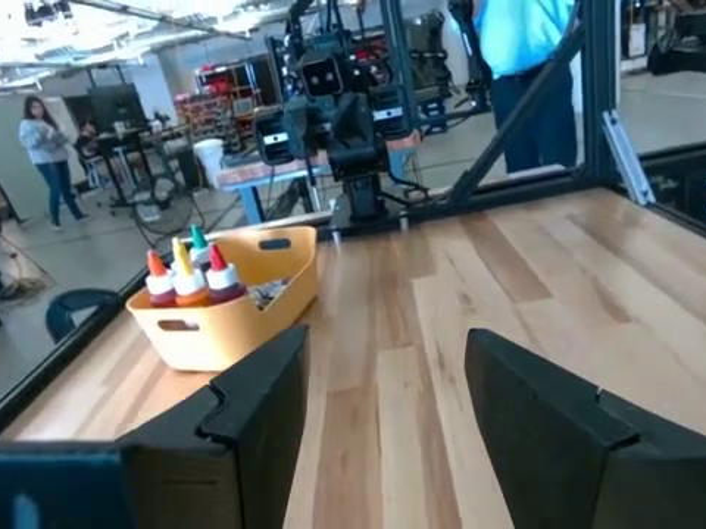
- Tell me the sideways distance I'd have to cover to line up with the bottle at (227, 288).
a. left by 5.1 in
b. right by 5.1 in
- a.
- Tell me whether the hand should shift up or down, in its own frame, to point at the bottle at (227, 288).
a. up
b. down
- b.
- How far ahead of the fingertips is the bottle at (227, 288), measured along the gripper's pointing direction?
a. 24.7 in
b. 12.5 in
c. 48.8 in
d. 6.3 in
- b.
